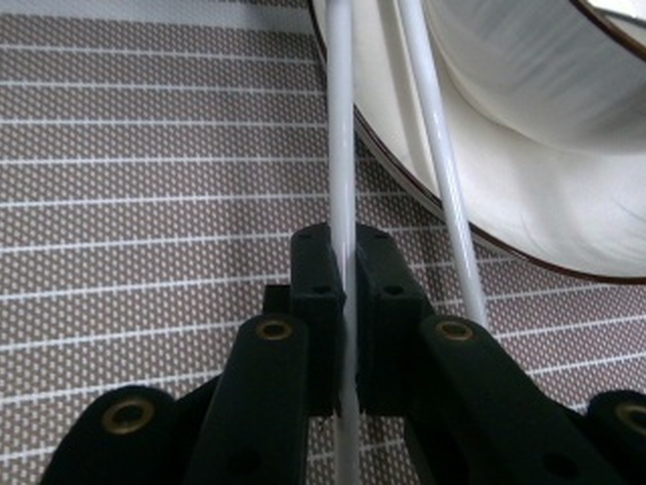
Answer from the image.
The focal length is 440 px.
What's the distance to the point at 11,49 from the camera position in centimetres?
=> 12.5
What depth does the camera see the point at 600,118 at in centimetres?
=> 10.9
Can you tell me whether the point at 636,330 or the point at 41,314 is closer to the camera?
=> point at 41,314
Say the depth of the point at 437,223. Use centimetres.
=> 15.3
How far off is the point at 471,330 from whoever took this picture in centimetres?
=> 7.3
